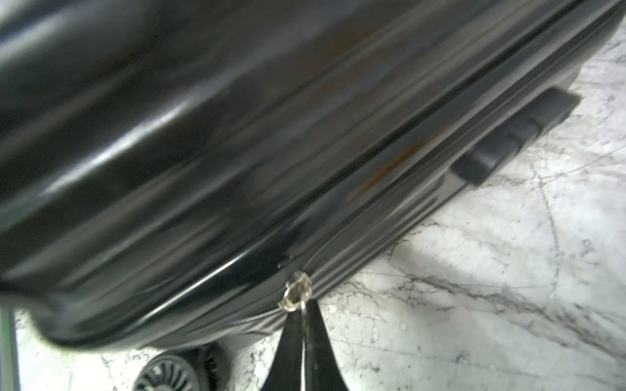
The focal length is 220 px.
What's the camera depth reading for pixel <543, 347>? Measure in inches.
5.5
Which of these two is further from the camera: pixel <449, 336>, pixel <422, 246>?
pixel <422, 246>
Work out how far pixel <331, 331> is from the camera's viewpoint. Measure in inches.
7.1
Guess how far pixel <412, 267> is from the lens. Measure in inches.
7.3
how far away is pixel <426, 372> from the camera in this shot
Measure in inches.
5.9
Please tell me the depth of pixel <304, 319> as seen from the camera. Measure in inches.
3.2
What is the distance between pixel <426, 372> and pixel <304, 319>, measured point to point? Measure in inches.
5.1
